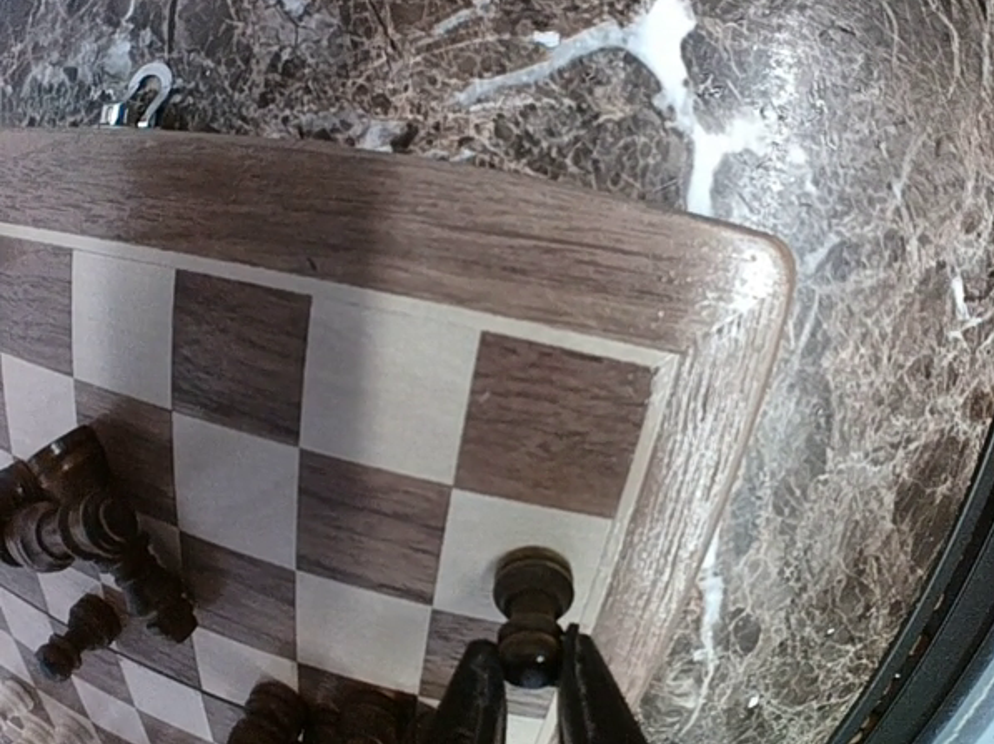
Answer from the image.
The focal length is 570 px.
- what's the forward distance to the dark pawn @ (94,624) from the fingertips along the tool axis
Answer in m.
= 0.010
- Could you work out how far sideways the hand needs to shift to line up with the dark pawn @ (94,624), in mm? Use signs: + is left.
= 117
